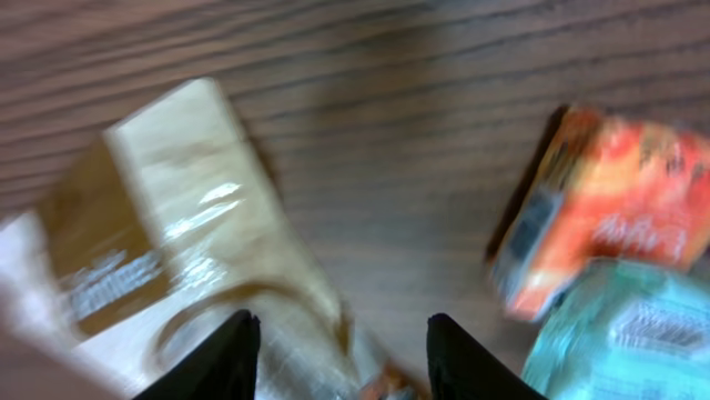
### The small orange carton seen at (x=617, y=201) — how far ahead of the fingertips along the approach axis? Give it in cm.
about 3.0 cm

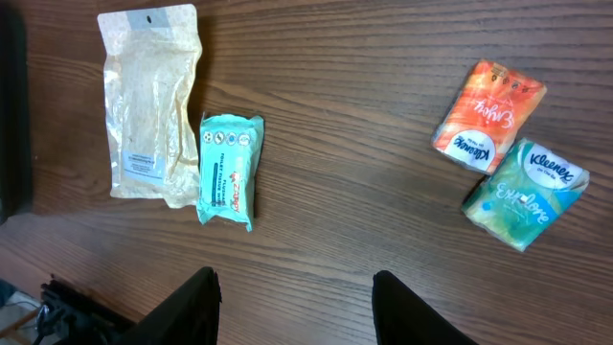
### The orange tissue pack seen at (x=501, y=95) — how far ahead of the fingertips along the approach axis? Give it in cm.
about 16.2 cm

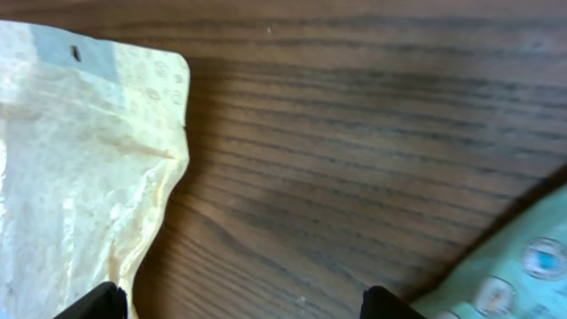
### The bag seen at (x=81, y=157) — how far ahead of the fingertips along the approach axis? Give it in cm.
about 9.0 cm

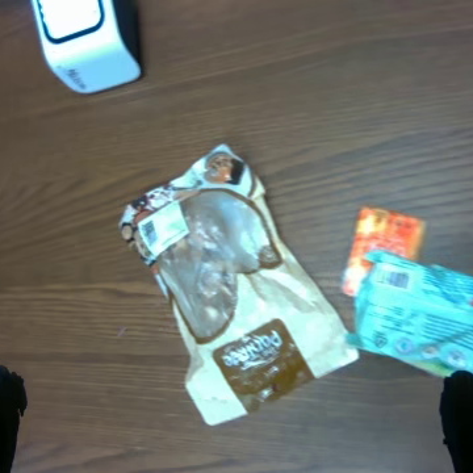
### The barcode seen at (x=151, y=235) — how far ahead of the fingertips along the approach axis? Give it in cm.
about 30.0 cm

